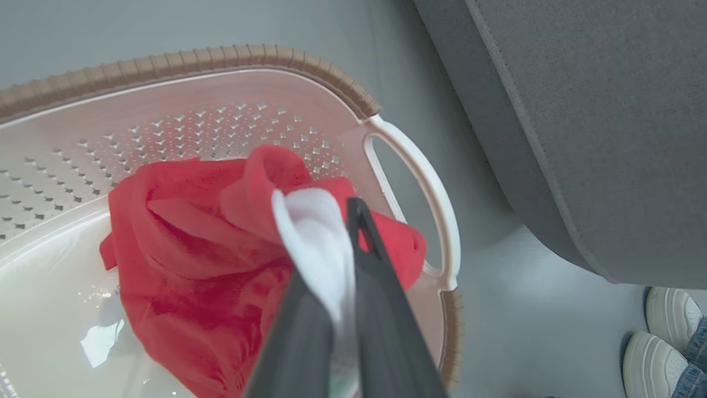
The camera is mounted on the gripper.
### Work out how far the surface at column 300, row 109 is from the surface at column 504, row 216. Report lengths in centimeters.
Looks like 35.2 centimeters.

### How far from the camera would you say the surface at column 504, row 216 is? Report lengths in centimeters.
45.7 centimeters or so.

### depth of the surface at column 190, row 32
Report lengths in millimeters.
The depth is 309 millimeters.

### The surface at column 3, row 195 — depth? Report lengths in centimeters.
Looks like 18.3 centimeters.

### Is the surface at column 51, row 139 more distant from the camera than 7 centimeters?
yes

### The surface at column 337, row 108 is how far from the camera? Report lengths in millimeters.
It's about 199 millimeters away.

